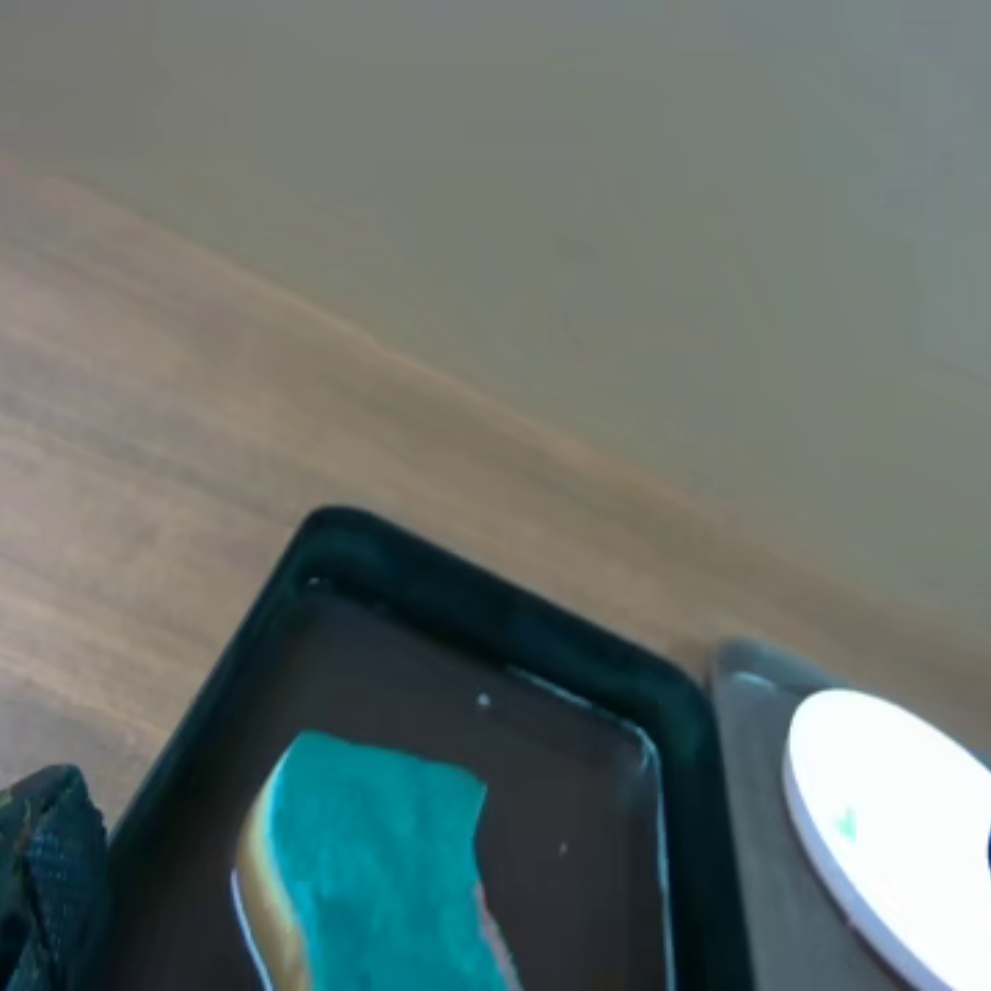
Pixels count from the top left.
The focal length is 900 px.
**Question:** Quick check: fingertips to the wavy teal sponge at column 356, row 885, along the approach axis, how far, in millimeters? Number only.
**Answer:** 60

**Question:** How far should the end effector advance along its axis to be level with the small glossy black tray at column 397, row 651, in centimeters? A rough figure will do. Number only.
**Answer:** 23

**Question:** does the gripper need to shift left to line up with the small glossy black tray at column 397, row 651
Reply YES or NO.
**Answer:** YES

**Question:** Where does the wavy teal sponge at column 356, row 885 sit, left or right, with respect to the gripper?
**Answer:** left

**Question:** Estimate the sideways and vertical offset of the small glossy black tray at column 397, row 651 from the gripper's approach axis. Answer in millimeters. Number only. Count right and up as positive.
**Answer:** -62, -142

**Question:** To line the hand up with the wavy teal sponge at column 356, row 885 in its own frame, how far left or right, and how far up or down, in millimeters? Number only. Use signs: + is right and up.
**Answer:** -40, -82

